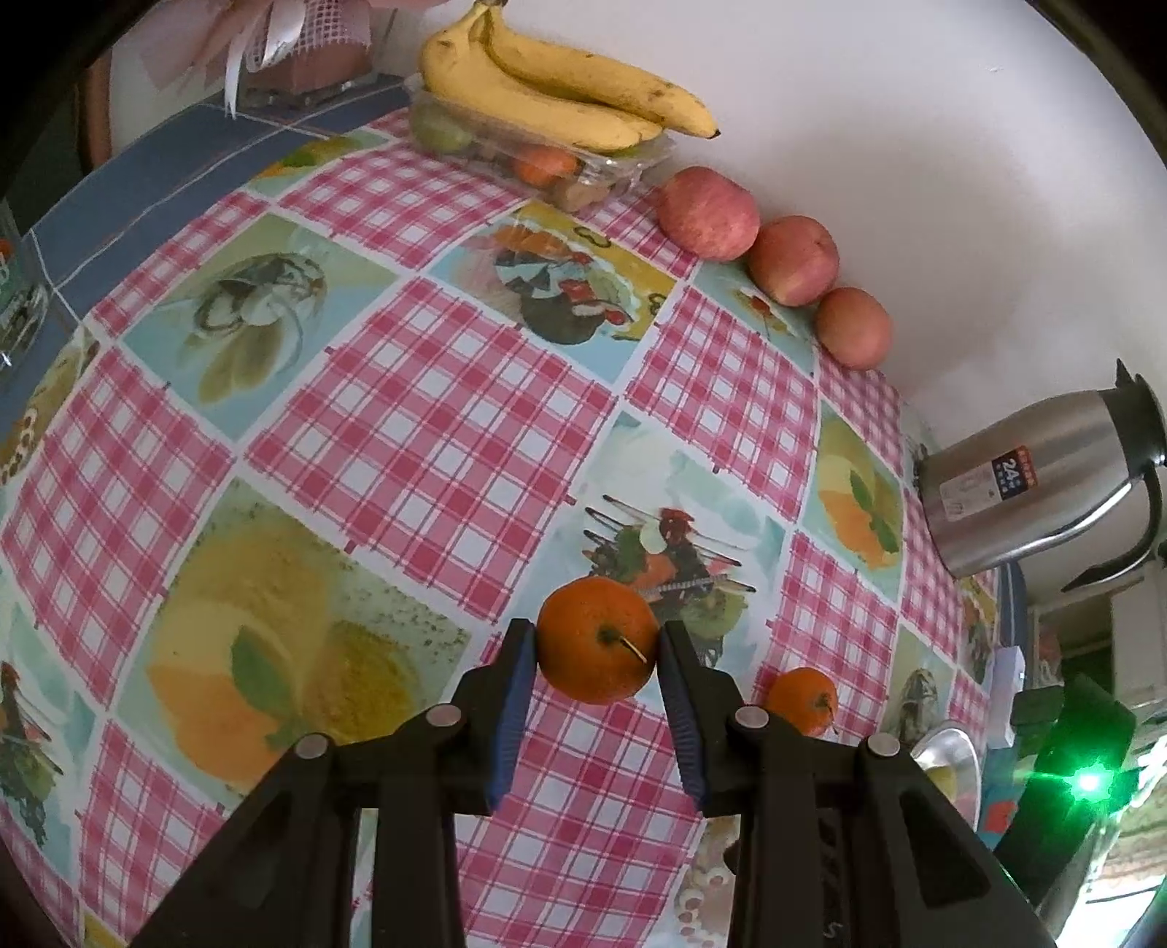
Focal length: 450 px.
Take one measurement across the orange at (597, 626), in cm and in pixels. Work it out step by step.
True span ≈ 3.6 cm
Opposite edges: (597, 576), (597, 704)
Span in the image = 704 - 576 = 128 px
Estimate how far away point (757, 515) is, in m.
0.23
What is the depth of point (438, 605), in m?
0.15
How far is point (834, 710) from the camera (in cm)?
17.4
